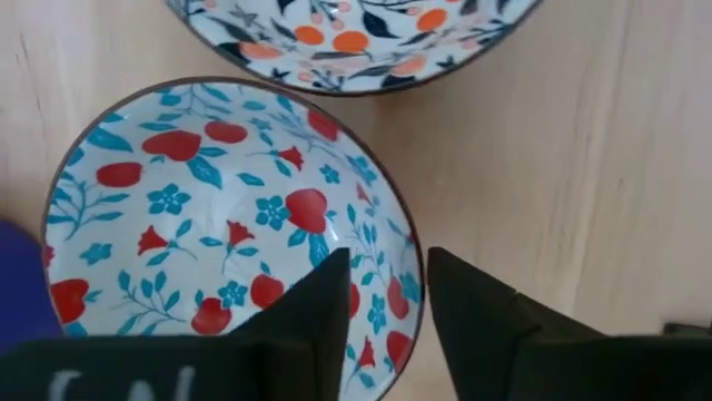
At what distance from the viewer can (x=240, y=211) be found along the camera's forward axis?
15.6 cm

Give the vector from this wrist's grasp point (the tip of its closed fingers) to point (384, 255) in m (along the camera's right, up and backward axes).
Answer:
(-0.001, 0.000, -0.022)

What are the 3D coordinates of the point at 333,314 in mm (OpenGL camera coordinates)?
(-5, -22, -73)

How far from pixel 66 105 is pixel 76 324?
9.8 cm

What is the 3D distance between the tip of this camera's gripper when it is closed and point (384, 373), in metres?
0.039

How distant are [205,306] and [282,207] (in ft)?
0.182

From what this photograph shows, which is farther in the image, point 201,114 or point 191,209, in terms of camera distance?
point 191,209

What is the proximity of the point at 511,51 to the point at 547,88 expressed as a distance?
21 millimetres

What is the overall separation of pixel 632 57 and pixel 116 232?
0.685ft

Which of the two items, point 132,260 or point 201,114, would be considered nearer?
point 201,114

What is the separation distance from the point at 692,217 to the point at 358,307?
0.147 metres

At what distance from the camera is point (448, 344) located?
0.089m

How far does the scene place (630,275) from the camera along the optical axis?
15.9 centimetres

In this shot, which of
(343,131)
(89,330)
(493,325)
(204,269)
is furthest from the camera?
(204,269)

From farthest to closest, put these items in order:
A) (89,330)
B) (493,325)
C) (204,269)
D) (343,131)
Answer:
(204,269) → (89,330) → (343,131) → (493,325)

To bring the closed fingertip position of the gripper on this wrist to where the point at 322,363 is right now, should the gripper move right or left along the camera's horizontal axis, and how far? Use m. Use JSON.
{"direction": "left", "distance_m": 0.017}

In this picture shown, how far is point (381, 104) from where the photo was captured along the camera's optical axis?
150 mm

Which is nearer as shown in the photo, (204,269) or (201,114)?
(201,114)

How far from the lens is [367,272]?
14.4 cm

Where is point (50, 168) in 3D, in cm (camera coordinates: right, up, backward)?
(-14.3, 1.6, -16.5)

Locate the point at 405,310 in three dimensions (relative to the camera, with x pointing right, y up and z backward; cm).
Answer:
(1.5, -3.4, -11.6)

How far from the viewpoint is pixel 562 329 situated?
61mm

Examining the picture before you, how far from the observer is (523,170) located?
0.499 ft

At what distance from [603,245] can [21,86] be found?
0.266 m

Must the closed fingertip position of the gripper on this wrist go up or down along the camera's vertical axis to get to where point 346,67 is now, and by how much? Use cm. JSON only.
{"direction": "up", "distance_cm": 5.9}

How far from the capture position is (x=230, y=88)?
0.101 m

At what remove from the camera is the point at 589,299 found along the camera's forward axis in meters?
0.162
